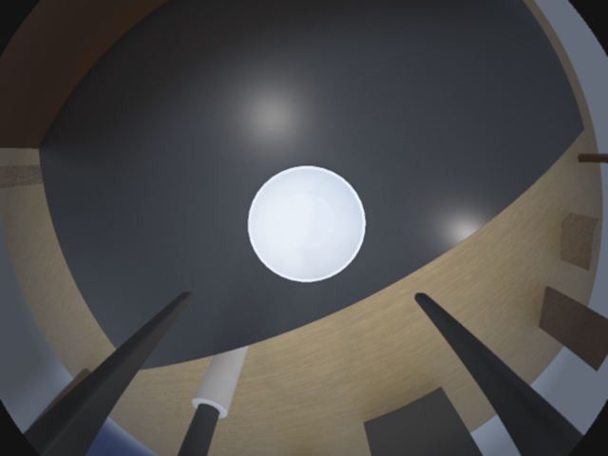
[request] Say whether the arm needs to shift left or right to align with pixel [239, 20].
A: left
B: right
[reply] A: left
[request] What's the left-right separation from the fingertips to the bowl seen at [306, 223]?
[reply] 0.3 cm to the right.
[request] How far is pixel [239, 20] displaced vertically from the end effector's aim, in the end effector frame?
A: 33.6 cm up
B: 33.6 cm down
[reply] A: 33.6 cm up
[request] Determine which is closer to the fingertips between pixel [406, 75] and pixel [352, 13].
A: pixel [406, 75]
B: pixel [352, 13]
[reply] A: pixel [406, 75]
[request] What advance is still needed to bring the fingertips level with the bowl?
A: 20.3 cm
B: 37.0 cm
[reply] A: 20.3 cm
